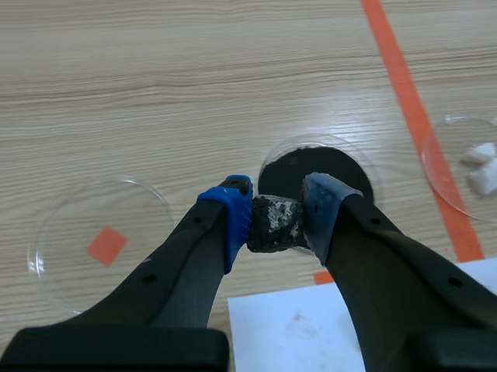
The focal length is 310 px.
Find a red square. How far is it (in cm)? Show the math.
Position in the image: (93, 247)
Edges: (96, 259), (117, 232)
Apparent size = √((117 − 96)² + (259 − 232)²) = 34 px
Physical size ≈ 2.1 cm
Depth = focal length × physical size / apparent size = 310 × 2.1 / 34 = 19.1 cm
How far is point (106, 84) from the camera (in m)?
0.25
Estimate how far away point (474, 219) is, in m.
0.22
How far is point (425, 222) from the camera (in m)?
0.22
